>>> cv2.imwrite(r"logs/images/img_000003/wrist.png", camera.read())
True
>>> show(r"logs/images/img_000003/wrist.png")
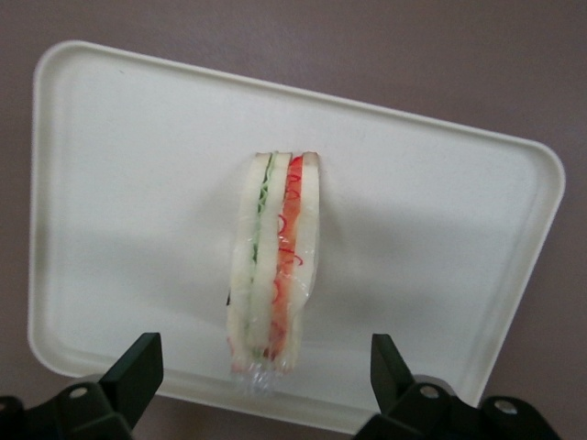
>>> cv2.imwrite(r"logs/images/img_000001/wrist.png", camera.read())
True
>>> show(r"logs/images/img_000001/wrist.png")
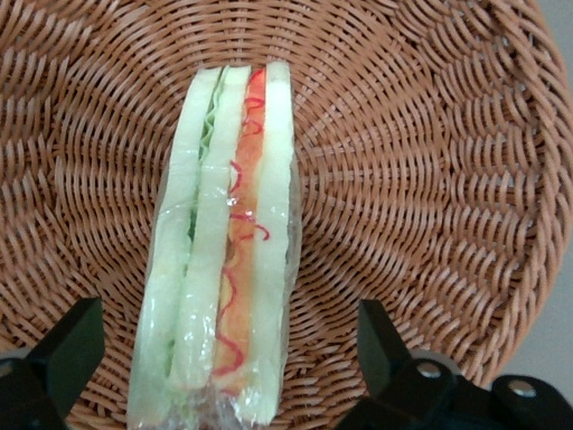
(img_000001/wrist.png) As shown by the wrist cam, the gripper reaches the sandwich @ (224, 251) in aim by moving up.
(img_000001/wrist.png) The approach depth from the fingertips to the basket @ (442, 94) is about 7 centimeters.
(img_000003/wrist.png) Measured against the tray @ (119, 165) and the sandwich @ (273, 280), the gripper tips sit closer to the sandwich.
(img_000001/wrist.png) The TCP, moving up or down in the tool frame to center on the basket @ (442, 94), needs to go 8 centimeters up.
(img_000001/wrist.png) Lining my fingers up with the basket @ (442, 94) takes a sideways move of 10 centimeters right.
